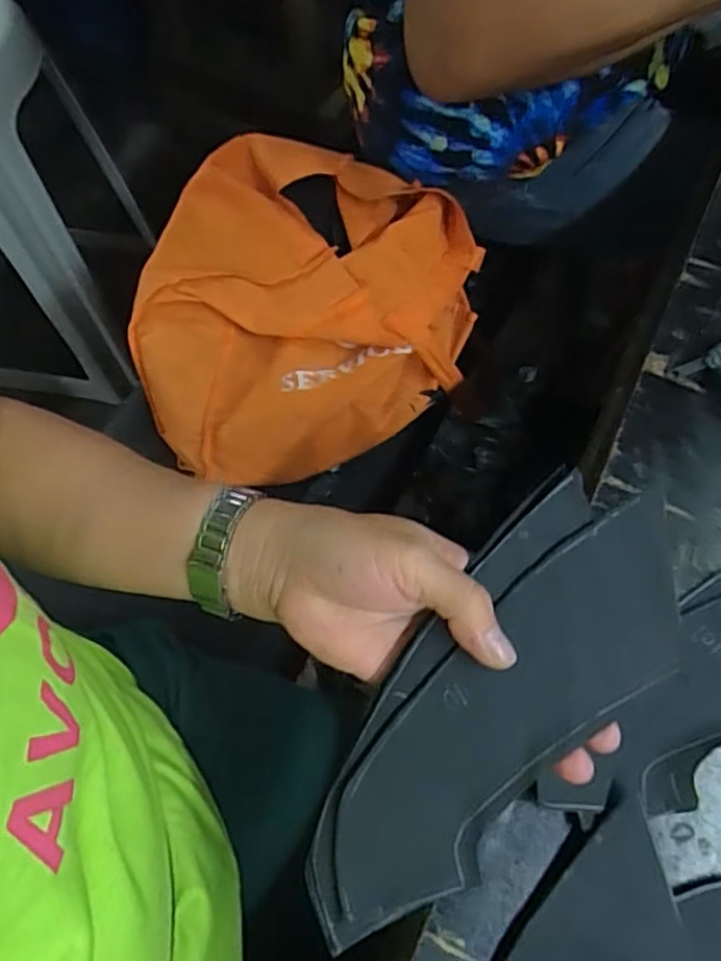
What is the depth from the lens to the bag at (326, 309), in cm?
60.6
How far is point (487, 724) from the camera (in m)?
0.264
